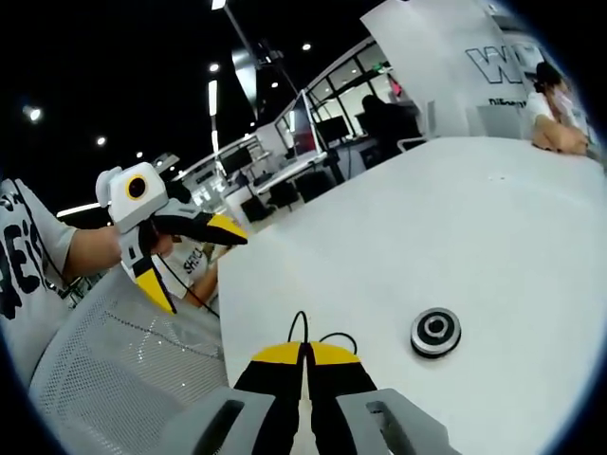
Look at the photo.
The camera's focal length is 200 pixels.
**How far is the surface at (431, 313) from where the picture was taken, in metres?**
About 0.132 m

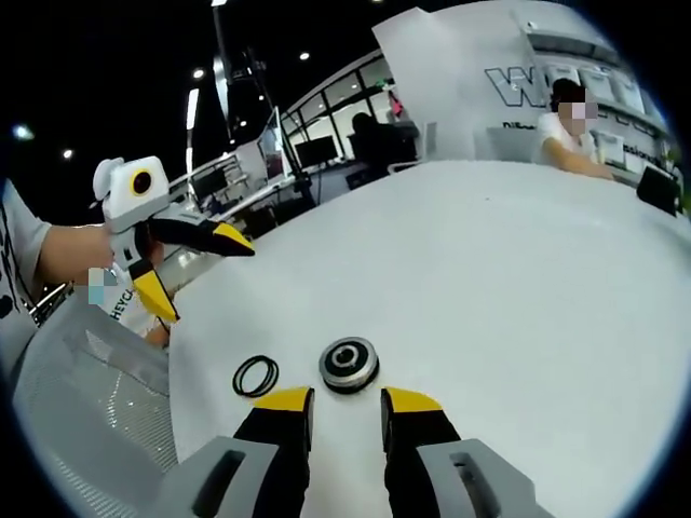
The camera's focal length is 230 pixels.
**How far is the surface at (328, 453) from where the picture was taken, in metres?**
About 0.109 m

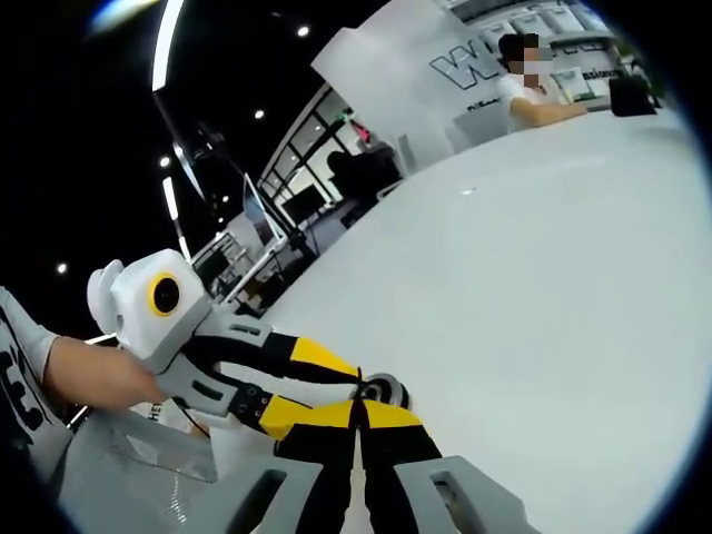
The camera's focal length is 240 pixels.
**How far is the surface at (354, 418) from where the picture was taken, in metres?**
About 0.086 m

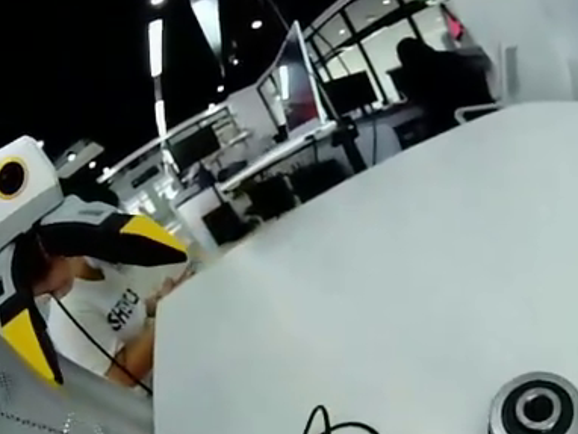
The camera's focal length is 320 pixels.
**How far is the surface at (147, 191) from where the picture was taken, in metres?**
About 4.495 m

